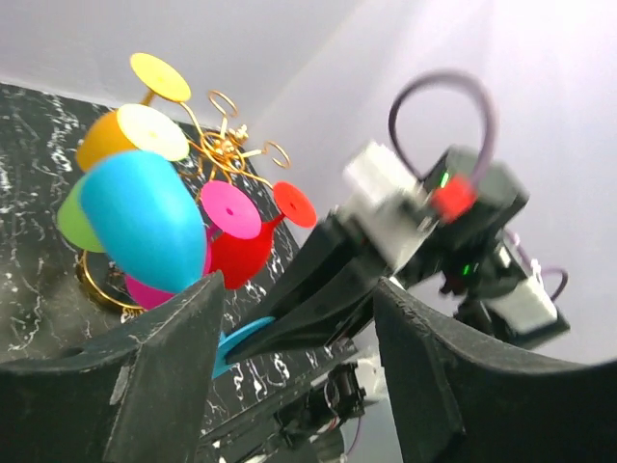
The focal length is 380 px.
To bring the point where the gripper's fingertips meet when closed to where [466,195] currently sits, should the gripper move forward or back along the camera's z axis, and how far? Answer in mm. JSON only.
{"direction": "forward", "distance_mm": 99}

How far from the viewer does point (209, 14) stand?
806mm

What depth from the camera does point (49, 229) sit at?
1.890 ft

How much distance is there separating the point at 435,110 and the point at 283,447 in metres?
0.753

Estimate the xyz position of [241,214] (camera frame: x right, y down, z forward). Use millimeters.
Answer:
(-66, -21, 413)

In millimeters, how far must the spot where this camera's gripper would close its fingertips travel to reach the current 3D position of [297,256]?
122

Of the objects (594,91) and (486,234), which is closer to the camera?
(486,234)

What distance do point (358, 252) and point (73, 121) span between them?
2.379 ft

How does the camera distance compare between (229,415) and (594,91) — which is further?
(594,91)

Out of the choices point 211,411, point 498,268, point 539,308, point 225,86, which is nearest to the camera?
point 498,268

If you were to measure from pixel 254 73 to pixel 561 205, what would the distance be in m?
0.787

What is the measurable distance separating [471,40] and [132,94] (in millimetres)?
764

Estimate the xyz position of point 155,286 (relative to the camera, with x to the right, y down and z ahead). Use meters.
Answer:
(-0.111, 0.040, 0.287)

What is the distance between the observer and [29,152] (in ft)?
2.064

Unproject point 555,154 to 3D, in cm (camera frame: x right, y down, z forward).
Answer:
(48.0, -15.0, 70.6)

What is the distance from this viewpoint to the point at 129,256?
27.4cm

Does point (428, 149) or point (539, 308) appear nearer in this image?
point (539, 308)

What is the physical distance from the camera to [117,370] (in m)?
0.065

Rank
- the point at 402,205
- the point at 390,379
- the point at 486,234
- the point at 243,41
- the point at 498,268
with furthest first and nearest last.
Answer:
the point at 243,41, the point at 498,268, the point at 486,234, the point at 402,205, the point at 390,379

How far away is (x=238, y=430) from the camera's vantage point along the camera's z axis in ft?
1.972

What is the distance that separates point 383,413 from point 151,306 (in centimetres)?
64.2

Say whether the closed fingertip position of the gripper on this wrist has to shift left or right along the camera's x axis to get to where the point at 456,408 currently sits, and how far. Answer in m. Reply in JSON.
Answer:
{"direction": "right", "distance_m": 0.030}

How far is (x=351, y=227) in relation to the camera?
26.3 cm

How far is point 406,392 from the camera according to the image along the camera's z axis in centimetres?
10.0

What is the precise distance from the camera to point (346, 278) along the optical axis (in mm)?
246

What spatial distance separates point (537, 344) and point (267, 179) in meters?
0.827

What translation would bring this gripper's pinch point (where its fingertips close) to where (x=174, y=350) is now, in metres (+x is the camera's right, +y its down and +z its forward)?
(-0.030, 0.010, -0.056)
